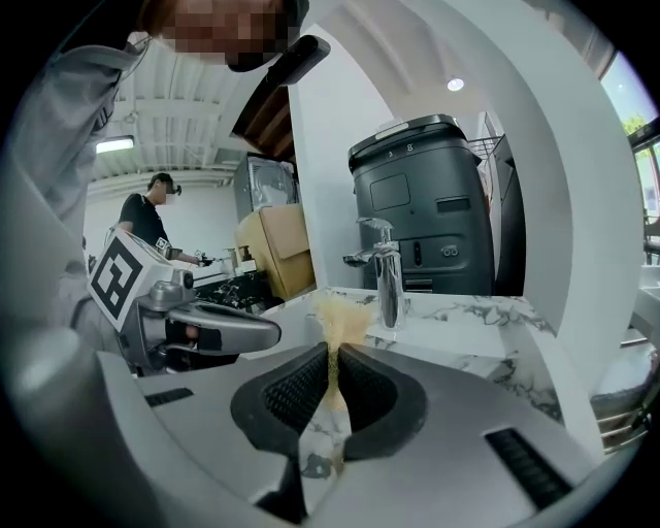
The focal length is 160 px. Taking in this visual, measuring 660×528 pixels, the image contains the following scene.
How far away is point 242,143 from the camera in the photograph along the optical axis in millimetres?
2129

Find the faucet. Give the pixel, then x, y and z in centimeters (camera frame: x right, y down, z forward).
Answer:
(388,273), at (9.3, 1.3, 24.6)

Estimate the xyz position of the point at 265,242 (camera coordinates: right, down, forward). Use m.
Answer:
(-0.345, -0.122, 0.773)

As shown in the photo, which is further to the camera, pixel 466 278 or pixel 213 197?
pixel 213 197

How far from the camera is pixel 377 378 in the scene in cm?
6.3

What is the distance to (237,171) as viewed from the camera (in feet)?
5.672

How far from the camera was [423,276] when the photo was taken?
0.574 metres

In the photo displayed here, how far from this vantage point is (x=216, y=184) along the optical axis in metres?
2.961

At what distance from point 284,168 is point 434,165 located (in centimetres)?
195.0

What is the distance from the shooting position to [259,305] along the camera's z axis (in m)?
0.803

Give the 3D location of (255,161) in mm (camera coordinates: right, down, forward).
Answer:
(-913, -1259, 1549)

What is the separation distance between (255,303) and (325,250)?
1.566ft

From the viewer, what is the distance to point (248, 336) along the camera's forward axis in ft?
0.431

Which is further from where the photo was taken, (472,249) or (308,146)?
(308,146)

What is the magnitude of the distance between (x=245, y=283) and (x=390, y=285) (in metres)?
0.712

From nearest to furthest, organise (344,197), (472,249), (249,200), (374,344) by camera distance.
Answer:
(374,344) → (472,249) → (344,197) → (249,200)

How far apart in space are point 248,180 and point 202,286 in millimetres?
1501

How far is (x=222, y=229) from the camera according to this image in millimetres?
3128
